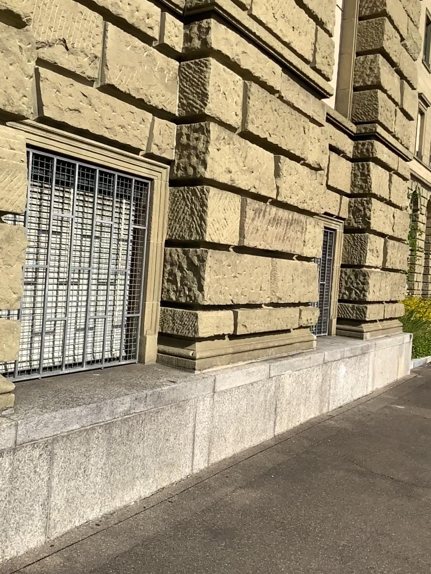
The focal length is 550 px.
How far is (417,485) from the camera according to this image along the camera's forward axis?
4.34 m

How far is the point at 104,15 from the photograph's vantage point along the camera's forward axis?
3.73 m

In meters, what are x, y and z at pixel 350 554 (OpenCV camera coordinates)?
(0.78, 1.54, 3.19)

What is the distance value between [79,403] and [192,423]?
3.89 ft

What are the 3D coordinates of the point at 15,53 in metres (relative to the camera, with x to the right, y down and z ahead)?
(-1.04, -1.21, 2.80)

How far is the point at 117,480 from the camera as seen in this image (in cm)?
348

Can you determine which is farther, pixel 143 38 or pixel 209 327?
pixel 209 327

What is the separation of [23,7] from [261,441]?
12.5ft

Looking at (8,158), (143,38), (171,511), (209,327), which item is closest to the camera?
(8,158)

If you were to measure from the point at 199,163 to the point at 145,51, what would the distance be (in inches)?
37.6

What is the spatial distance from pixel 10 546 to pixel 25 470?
1.27 ft

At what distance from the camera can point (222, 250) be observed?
15.2 ft

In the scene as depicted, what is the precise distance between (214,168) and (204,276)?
0.91 m

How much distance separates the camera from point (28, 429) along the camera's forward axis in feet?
9.40

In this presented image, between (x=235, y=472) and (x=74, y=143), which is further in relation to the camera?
(x=235, y=472)

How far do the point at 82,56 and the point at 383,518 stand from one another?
369 cm

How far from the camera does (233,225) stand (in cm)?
468

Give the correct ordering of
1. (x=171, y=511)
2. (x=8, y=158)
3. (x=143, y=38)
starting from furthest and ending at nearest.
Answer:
(x=143, y=38) > (x=171, y=511) > (x=8, y=158)

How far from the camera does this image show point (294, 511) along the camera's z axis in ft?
12.0

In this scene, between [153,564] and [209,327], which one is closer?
[153,564]

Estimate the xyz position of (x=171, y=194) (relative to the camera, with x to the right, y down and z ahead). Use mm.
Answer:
(-359, -758, 4431)

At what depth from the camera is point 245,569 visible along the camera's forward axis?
292 cm

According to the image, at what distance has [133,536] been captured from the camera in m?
3.15
